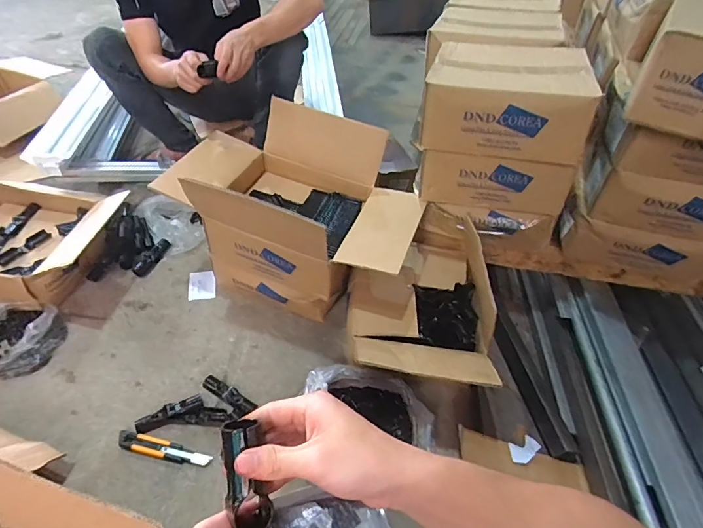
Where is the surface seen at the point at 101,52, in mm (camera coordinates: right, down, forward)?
(-662, -562, 1116)

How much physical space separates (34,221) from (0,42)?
63.89 inches

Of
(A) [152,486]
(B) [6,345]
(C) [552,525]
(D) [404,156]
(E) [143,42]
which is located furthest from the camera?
(D) [404,156]

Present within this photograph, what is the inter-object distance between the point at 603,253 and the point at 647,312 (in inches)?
7.74

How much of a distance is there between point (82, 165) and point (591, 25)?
4.875 ft

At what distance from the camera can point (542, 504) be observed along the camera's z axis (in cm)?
33.2

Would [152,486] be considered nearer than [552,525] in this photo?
No

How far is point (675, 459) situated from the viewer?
81.4 centimetres

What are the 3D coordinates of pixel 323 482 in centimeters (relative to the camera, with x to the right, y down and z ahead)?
(-2.0, 15.6, 30.2)

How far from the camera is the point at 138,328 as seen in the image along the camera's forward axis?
100.2 centimetres

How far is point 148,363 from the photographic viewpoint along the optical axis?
0.938m

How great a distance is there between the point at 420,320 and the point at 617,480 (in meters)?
0.472

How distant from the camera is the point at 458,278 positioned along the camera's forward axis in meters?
0.981

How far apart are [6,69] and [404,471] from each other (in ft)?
6.806

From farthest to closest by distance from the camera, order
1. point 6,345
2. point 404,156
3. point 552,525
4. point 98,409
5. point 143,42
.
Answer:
point 404,156 > point 143,42 > point 6,345 > point 98,409 > point 552,525

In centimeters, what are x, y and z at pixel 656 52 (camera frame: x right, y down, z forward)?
(48.3, -33.4, 66.6)

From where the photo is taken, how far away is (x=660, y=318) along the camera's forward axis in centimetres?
101.7

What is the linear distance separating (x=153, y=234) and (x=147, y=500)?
2.303 ft

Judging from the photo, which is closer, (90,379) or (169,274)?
(90,379)

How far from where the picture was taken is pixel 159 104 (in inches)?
50.05

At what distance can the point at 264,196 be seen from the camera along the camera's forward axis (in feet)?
3.264

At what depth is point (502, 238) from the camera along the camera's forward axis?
1.006 meters

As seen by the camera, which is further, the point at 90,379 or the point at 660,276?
the point at 660,276
